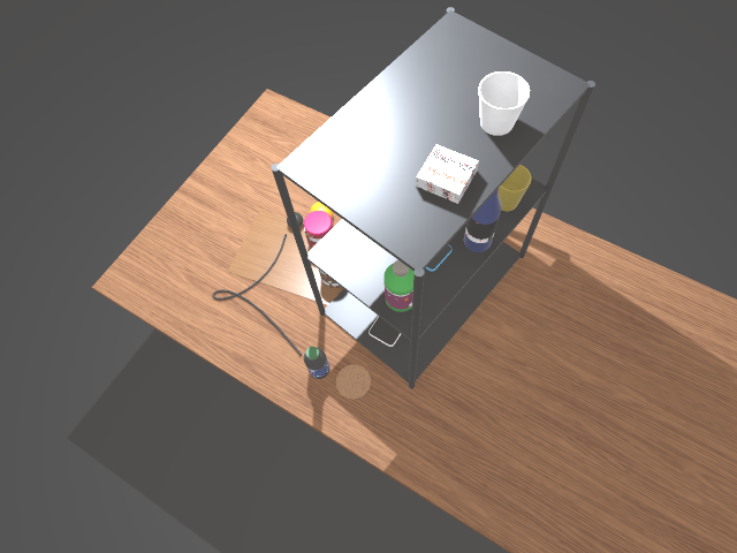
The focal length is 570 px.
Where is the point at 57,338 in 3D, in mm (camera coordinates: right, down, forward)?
(-1288, 255, 2344)

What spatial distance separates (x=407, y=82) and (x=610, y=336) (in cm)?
86.7

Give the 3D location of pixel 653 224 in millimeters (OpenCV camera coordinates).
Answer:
(1224, -225, 2436)

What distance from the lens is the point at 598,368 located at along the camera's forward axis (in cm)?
142.3

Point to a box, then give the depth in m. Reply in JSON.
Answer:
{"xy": [447, 173], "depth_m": 0.897}

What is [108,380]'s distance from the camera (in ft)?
7.386

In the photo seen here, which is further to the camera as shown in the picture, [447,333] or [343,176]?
[447,333]

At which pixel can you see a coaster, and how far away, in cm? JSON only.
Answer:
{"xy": [352, 381], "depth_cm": 143.5}

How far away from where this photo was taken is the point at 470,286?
152.8cm

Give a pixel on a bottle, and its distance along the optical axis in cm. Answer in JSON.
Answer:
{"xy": [317, 362], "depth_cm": 135.5}

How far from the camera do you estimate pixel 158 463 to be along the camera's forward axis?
2.100m

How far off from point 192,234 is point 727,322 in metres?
1.469

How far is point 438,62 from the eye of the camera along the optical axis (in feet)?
3.405

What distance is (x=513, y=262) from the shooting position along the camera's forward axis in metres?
1.553

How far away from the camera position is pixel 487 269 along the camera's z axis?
1.548m

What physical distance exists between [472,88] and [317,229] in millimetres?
624

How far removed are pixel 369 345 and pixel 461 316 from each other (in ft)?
0.834

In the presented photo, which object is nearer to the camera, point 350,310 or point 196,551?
point 350,310

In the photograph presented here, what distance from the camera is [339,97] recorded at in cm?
284.3

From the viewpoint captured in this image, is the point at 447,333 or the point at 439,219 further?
the point at 447,333
